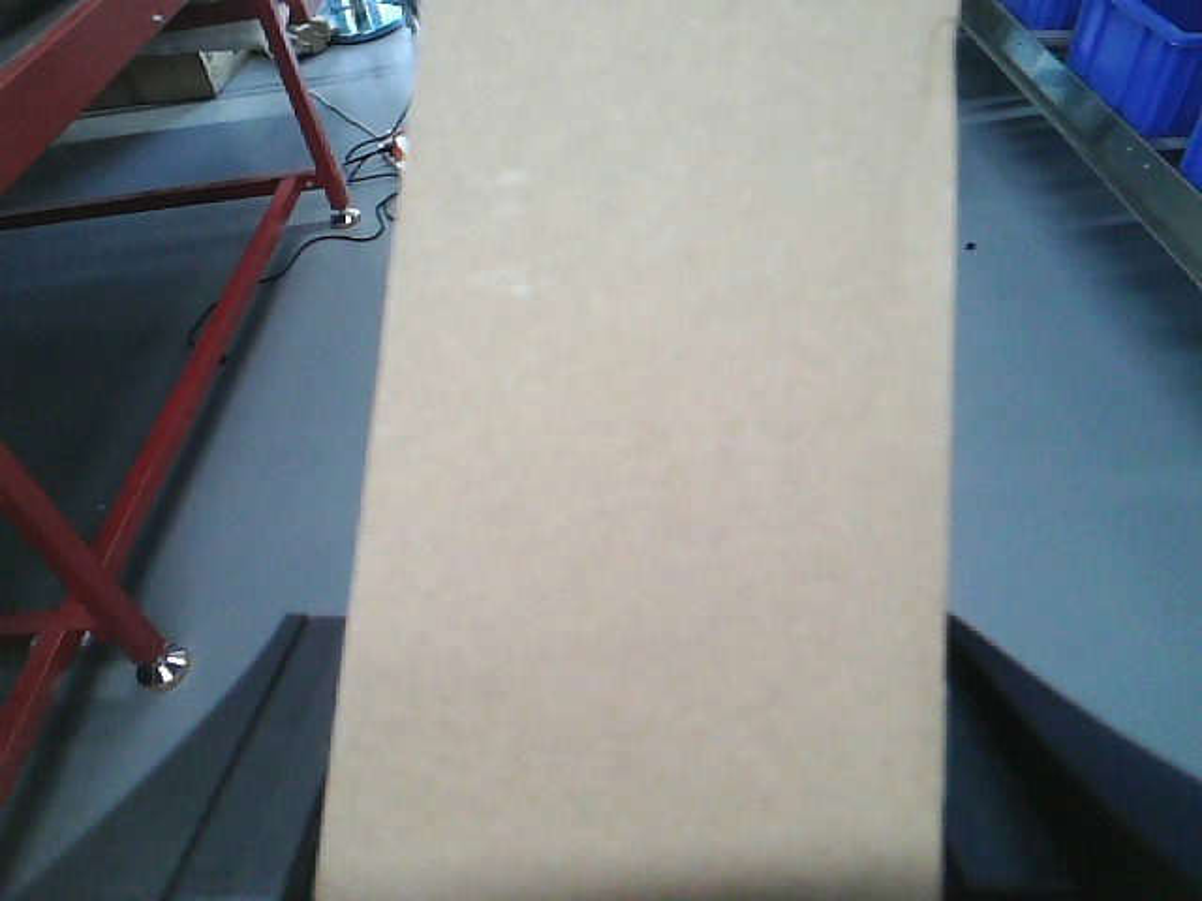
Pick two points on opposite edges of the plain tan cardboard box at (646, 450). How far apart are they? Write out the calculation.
Actual size ≈ 4.8 cm
Edges: (370, 445), (948, 456)
Size in pixels = √((948 - 370)² + (456 - 445)²) = 578 px
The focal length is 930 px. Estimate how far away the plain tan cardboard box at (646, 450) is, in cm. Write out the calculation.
Distance = focal length × actual size / size in pixels = 930 × 4.8 / 578 = 7.7 cm
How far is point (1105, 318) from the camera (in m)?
1.581
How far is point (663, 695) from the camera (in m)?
0.075
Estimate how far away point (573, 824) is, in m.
0.073
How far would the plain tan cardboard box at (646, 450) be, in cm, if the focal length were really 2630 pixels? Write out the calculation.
Distance = focal length × actual size / size in pixels = 2630 × 4.8 / 578 = 21.8 cm
